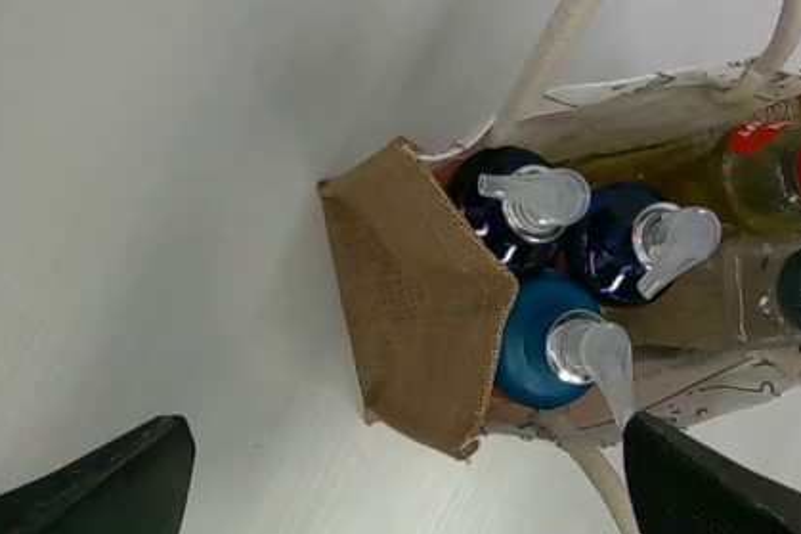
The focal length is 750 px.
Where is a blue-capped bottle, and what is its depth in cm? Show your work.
Location: (639, 240)
Edge pixels: (604, 300), (666, 202)
Size in pixels = sqrt((666 - 604)^2 + (300 - 202)^2) = 116 px
Real size ≈ 4.8 cm
Distance from the camera = focal length * real size / size in pixels = 750 * 4.8 / 116 = 31.0 cm
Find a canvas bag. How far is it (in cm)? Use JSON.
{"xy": [427, 295], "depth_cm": 35.7}
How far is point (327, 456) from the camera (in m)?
0.426
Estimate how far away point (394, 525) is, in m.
0.437
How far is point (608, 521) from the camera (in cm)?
47.1
